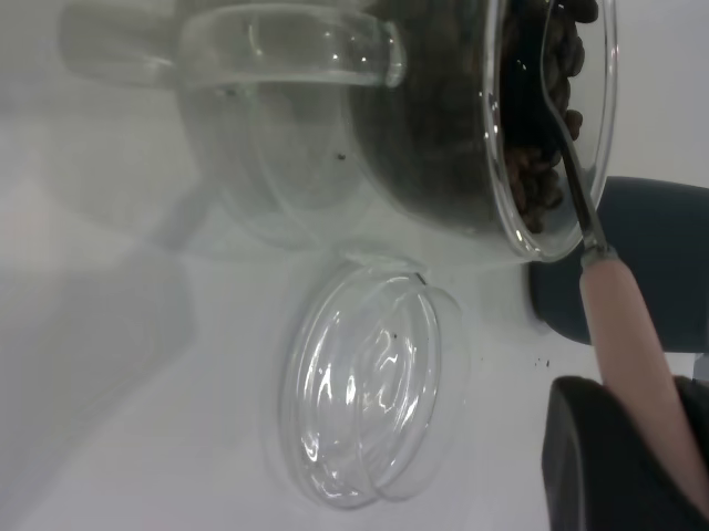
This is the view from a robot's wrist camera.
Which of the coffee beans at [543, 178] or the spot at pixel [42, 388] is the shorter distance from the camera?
The spot at pixel [42, 388] is closer to the camera.

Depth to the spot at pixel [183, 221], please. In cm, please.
Maybe 17.8 centimetres.

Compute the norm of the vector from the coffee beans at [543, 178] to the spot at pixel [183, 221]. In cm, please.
The distance is about 9.4 centimetres.

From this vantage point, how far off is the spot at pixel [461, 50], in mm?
I'd estimate 131 millimetres.

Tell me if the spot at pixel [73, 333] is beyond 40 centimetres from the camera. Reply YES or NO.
NO

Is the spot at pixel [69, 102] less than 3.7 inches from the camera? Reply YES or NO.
NO

